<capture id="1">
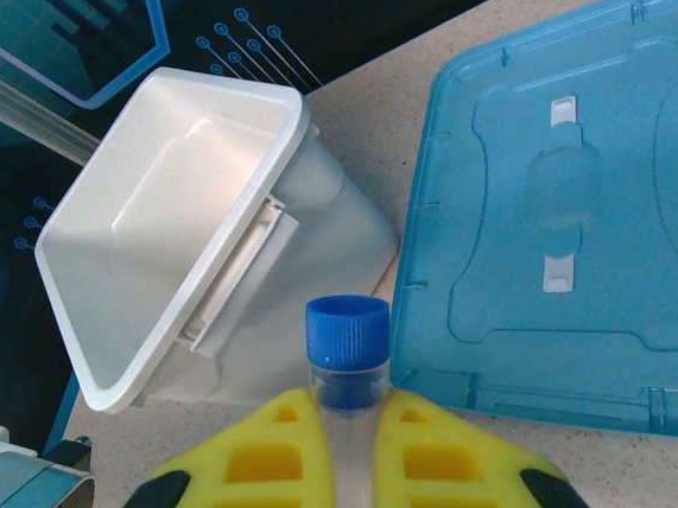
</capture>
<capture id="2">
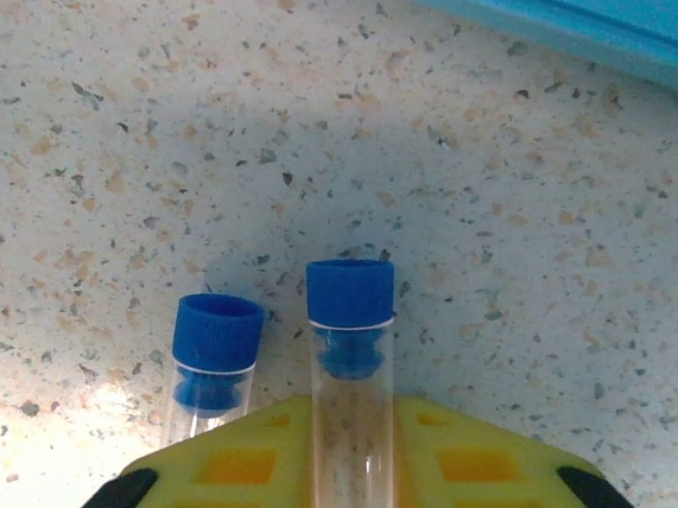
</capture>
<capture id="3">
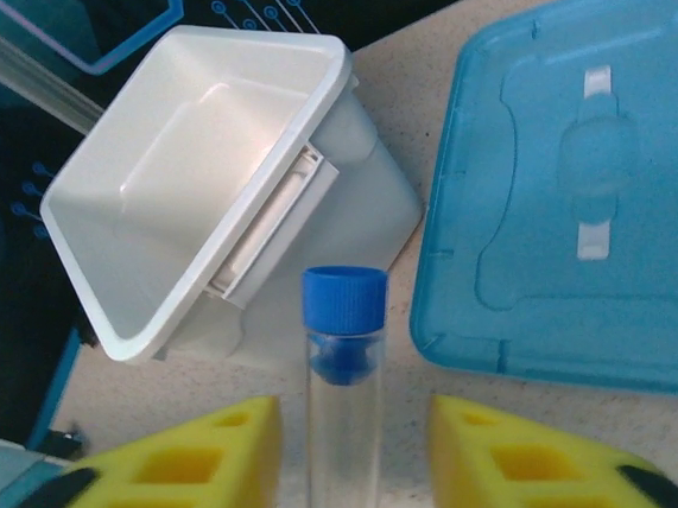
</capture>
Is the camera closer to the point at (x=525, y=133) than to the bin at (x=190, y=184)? Yes
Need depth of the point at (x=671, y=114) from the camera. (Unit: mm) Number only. 311
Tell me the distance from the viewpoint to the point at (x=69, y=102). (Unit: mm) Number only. 743
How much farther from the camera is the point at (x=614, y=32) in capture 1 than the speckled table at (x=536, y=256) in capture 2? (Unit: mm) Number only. 273
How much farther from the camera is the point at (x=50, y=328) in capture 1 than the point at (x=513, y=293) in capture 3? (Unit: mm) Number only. 390
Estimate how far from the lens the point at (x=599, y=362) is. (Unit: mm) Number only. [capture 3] 273
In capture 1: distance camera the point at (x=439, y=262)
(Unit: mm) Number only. 374
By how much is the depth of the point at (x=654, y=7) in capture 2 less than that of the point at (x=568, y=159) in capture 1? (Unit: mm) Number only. 264
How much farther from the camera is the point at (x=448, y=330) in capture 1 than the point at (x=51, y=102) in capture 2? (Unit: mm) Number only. 254
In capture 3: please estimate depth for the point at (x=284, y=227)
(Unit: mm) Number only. 257
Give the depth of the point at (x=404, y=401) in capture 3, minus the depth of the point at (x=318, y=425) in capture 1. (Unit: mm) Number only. 263
